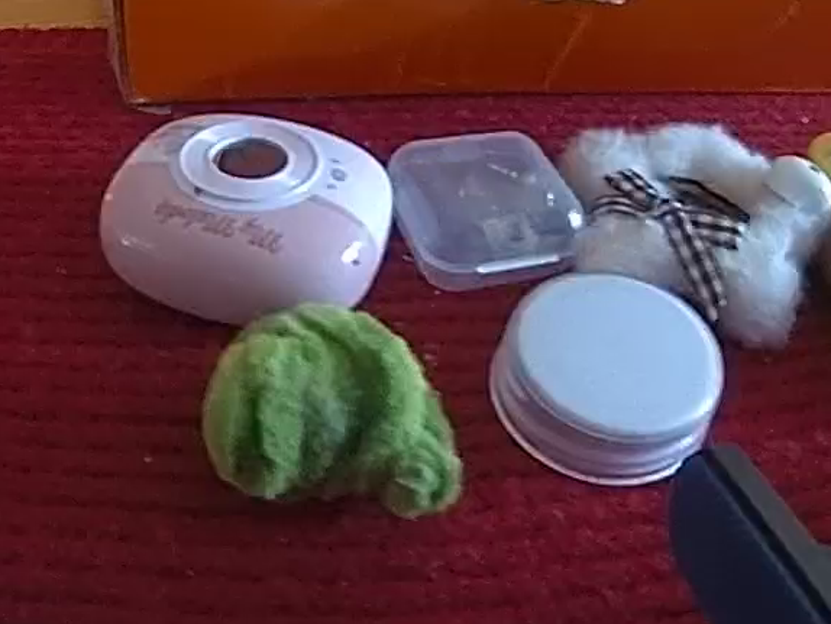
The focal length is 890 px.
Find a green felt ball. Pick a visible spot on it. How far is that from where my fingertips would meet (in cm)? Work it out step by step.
Where the fingertips would meet: at (297, 425), depth ≈ 13.1 cm
Green felt ball: at (317, 400), depth ≈ 12.0 cm
Ahead = object depth − fingertip depth = 12.0 − 13.1 = -1.1 cm
Right of the fingertips ≈ 0.3 cm
Down from the fingertips ≈ -0.7 cm
Total distance = √(ahead² + right² + down²) = √((-1.1)² + 0.3² + (-0.7)²) = 1.3 cm
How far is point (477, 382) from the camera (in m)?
0.149
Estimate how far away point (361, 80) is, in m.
0.212
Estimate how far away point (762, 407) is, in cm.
14.2
